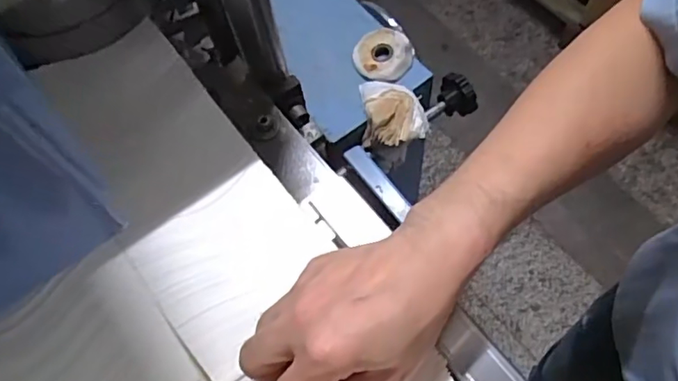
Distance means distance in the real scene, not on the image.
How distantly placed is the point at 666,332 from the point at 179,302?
1.365 ft

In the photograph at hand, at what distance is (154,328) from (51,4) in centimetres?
25.8

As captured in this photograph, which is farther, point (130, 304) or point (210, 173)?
point (210, 173)

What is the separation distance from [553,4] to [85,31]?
1365mm

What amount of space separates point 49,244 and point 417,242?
0.883 feet

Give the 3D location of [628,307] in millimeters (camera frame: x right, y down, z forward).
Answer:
(307, 125, 553)

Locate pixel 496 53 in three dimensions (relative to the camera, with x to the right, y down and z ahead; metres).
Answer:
(0.451, -0.394, 1.528)

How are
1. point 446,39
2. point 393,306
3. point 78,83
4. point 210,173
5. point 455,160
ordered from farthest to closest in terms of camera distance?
point 446,39
point 455,160
point 78,83
point 210,173
point 393,306

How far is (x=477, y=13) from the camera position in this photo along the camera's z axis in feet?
5.23

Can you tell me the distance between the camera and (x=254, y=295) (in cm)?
38.5

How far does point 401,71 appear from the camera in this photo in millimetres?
683

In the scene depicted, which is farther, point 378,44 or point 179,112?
point 378,44

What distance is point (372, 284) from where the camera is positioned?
0.30m

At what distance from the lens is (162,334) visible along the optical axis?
14.64 inches

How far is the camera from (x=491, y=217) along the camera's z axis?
0.31 meters

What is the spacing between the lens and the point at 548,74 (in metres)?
0.36

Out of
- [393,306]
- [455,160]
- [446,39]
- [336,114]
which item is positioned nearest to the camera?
[393,306]

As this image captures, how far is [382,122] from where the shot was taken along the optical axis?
630 mm

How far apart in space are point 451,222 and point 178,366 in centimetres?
19.4

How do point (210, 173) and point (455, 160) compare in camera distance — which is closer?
point (210, 173)

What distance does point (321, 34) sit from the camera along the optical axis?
2.396 ft

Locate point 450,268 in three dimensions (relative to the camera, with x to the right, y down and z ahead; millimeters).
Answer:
(63, 44, 304)

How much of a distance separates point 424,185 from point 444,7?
603 millimetres
